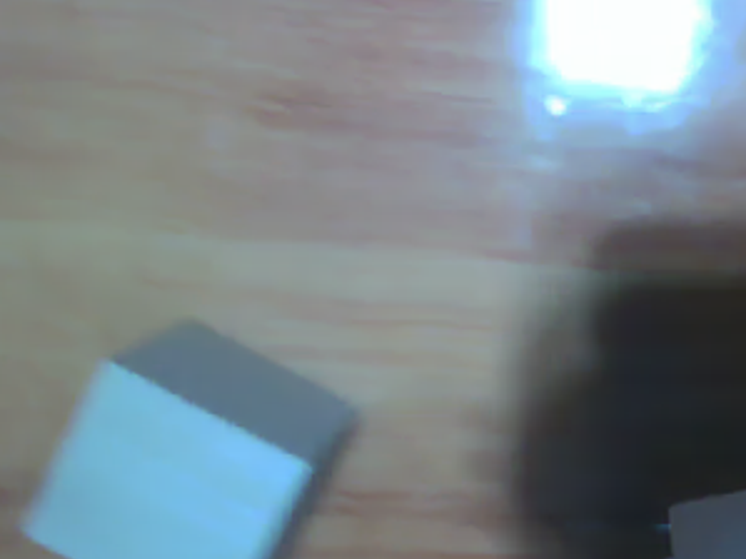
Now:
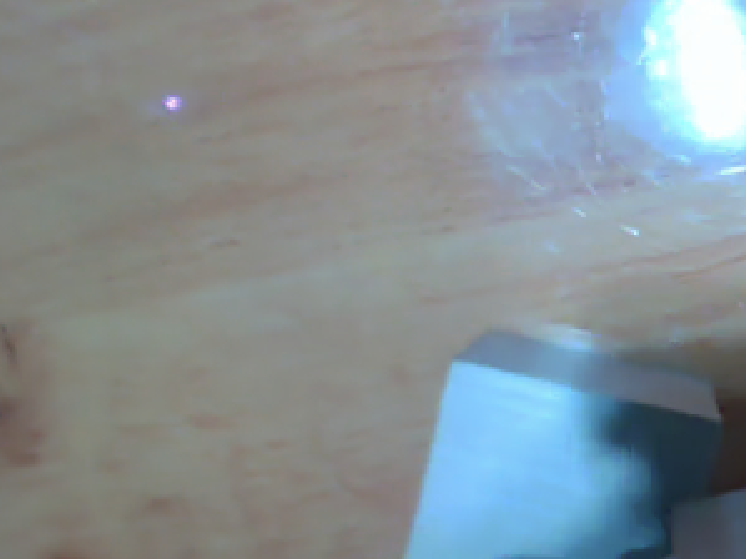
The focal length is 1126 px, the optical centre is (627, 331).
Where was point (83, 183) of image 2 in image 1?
out of view
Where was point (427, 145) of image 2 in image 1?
[179, 156]
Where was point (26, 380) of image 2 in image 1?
out of view
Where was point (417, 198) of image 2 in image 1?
[162, 196]
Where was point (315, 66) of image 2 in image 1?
[100, 65]
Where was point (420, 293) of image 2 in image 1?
[147, 272]
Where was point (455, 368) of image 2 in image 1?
[115, 366]
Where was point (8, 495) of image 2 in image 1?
out of view
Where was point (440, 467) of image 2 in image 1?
[86, 438]
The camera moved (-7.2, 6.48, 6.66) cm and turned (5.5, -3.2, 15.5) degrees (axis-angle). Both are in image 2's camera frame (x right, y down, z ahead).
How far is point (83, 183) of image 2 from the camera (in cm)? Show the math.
Same point in image 1: out of view, so can't triangulate
Depth by eye ≈ 29.8 cm
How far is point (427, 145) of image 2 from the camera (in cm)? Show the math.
Same point in image 1: (179, 156)
Lens distortion: small
Without the rotation = (179, 156) rotated by (-5.5, 3.2, -15.5) degrees = (237, 381)
Parallax in y = 381 − 145 = 236 px
Pixels from centre = 381 − 331 = 50 px
Depth = (focal length × move down − pixels from centre × move ahead) ÷ parallax = (1126 × 6.48 − 50 × 6.66) ÷ 236 = (7296.48 − 333) ÷ 236 = 6963.48 ÷ 236 = 29.5 cm
